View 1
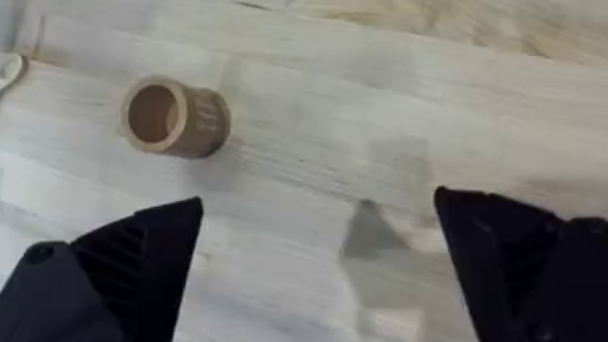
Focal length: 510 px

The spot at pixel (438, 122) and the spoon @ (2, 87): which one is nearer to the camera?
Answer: The spot at pixel (438, 122), I think.
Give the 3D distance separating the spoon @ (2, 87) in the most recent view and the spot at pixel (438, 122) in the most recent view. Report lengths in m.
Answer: Close to 0.412 m.
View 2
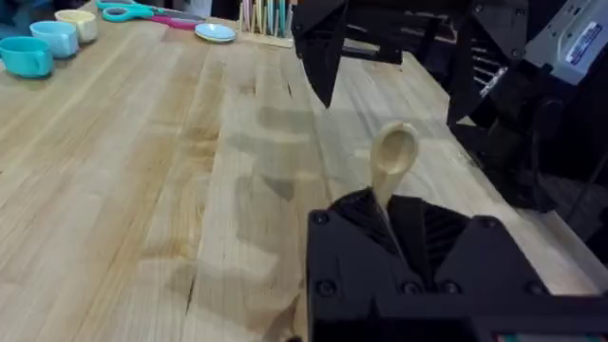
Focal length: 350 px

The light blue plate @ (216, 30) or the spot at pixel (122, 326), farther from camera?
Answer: It would be the light blue plate @ (216, 30).
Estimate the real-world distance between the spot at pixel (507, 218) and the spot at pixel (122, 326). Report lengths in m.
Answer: I get 0.428 m.
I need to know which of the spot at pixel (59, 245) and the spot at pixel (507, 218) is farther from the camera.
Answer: The spot at pixel (507, 218) is the farther one.
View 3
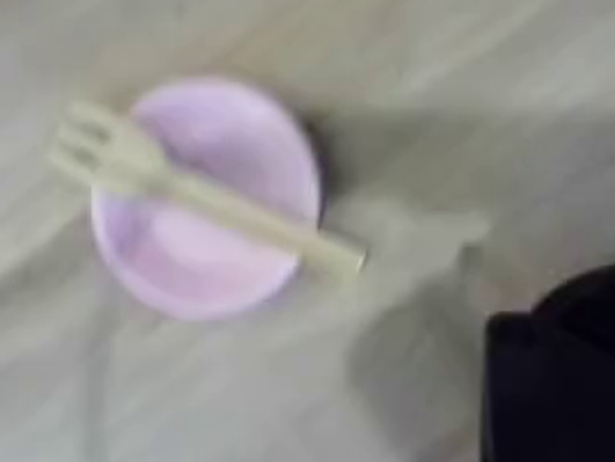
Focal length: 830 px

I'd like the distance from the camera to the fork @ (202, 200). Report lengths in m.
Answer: Somewhere near 0.309 m.
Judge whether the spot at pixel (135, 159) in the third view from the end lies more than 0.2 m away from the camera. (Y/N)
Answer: Y
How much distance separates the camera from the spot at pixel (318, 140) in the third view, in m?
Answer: Maybe 0.307 m.
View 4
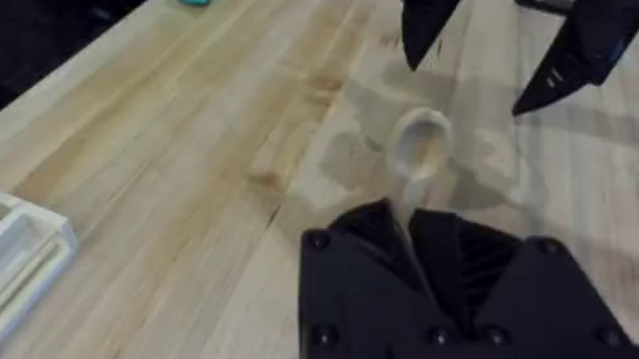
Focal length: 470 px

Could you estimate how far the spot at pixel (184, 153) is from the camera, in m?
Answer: 0.481 m from the camera.
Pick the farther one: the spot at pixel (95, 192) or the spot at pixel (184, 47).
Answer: The farther one is the spot at pixel (184, 47).
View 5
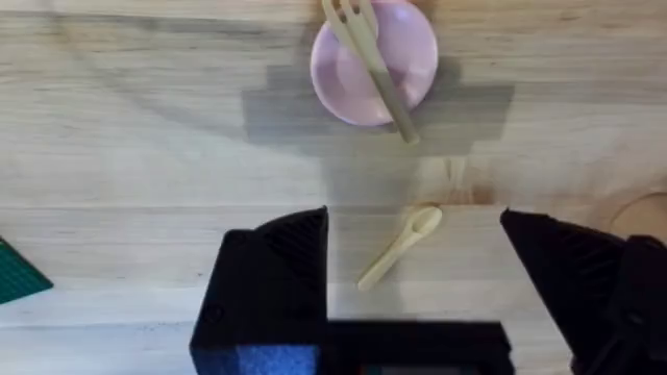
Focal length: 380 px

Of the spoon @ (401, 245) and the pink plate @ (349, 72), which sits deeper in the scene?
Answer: Looks like the spoon.
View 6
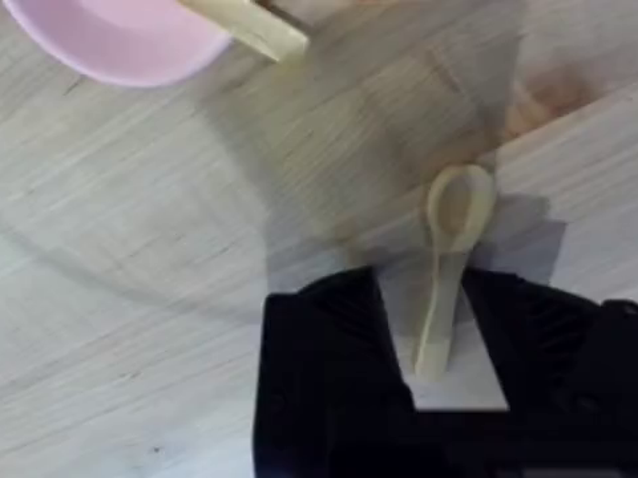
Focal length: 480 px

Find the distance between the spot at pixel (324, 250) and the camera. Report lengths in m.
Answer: Estimated at 0.201 m.
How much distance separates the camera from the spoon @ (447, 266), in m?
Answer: Around 0.202 m.
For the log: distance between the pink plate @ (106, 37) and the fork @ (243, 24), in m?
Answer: The distance is about 0.046 m.
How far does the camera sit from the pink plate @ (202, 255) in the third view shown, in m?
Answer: Close to 0.310 m.
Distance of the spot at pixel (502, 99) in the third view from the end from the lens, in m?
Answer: That's 0.632 m.
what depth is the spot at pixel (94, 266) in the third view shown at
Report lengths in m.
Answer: Estimated at 0.320 m.
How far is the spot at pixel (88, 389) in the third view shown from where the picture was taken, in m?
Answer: 0.320 m.
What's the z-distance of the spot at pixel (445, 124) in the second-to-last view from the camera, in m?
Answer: Looks like 0.275 m.
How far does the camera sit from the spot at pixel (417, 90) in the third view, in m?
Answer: Roughly 0.301 m.
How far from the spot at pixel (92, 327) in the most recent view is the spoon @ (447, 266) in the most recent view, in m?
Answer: The distance is about 0.159 m.
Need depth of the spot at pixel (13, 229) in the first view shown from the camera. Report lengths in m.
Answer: 0.486 m or so.
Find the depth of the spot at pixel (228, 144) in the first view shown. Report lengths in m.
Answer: Estimated at 0.423 m.
